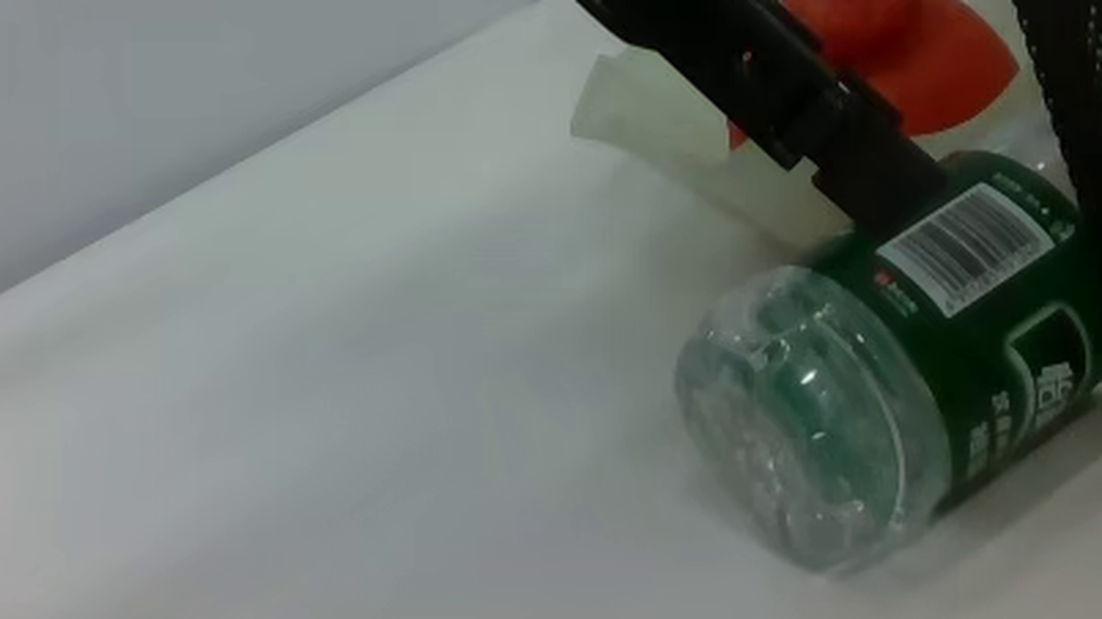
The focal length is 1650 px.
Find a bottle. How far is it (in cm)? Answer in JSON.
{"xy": [897, 371], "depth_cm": 32.4}
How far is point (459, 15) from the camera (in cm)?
94.8
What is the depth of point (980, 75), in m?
0.47
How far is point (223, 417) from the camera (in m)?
0.57
